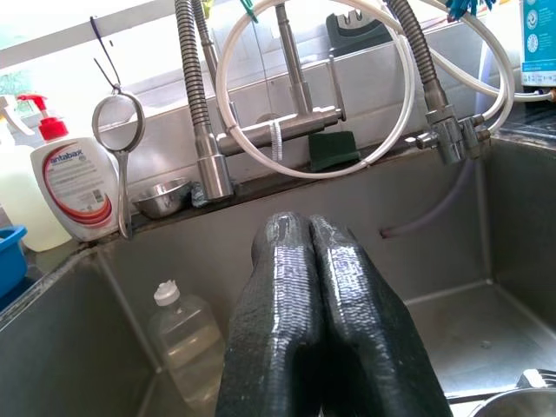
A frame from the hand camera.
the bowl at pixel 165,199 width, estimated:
0.075m.
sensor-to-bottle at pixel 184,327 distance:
0.433m.
